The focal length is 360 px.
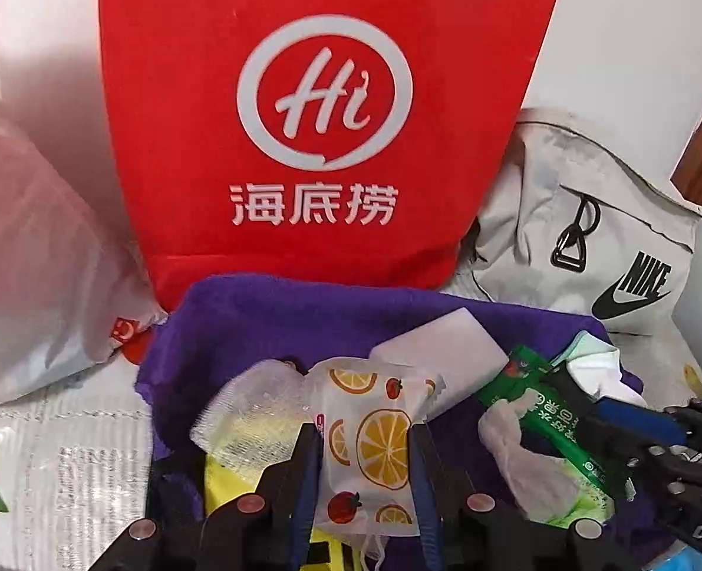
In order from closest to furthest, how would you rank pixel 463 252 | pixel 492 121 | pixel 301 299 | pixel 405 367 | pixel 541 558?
pixel 541 558, pixel 405 367, pixel 492 121, pixel 301 299, pixel 463 252

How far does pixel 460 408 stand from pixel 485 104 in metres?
0.19

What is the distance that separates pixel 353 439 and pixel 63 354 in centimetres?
18.9

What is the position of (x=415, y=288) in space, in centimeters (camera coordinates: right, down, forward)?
(4.5, 0.2, 25.2)

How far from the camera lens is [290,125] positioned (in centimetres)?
16.9

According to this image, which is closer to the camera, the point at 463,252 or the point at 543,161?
the point at 543,161

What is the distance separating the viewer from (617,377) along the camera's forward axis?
0.20 metres

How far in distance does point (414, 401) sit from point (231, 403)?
0.290 feet

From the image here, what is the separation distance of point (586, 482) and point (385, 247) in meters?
0.20

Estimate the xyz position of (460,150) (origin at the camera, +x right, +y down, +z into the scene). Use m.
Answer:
(0.062, -0.081, 0.196)

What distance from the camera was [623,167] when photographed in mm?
237

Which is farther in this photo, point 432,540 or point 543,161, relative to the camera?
point 543,161

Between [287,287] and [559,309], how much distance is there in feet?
0.73

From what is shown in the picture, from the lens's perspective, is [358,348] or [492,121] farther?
[358,348]

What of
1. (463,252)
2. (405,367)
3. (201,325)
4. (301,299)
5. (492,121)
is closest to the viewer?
(405,367)

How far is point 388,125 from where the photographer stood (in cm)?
17.8

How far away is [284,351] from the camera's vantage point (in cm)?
23.1

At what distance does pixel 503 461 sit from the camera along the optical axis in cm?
17.8

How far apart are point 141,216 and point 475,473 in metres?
0.26

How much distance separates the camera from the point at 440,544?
6.3 centimetres

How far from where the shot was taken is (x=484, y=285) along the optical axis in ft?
1.02

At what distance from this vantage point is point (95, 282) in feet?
0.63

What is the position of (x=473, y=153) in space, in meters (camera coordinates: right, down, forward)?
(0.072, -0.081, 0.199)
